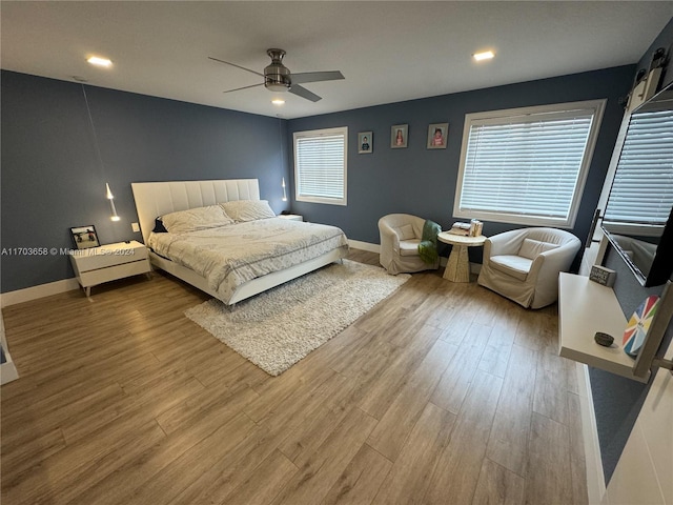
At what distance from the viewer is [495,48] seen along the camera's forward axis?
7.39 ft

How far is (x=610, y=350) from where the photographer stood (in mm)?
1014

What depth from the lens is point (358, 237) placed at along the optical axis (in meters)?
5.15

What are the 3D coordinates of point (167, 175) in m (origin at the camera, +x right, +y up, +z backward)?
(-2.52, 1.16, -3.95)

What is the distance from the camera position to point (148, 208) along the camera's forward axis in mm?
3748

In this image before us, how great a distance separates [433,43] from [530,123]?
188 cm

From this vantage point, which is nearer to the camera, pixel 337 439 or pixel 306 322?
pixel 337 439

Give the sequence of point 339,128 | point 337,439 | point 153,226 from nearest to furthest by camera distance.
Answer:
point 337,439 → point 153,226 → point 339,128

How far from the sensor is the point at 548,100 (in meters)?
3.01

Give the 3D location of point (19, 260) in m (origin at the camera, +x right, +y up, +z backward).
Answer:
(-3.54, -0.09, -2.94)

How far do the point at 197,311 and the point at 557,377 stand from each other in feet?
10.6

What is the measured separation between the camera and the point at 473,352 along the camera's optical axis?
2.21 metres

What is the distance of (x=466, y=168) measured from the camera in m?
3.72

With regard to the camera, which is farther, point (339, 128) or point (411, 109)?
point (339, 128)

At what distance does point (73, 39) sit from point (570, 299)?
12.8 ft

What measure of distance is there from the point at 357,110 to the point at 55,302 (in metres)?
4.90

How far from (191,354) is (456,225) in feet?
11.4

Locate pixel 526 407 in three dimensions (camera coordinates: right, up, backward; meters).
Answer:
(1.22, -1.00, -1.70)

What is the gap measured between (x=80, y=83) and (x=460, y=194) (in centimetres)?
495

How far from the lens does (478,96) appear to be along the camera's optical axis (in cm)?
342

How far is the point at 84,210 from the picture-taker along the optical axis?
329 cm

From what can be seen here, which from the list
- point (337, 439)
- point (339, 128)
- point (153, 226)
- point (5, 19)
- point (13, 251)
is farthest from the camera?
point (339, 128)

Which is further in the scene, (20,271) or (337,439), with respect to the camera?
(20,271)
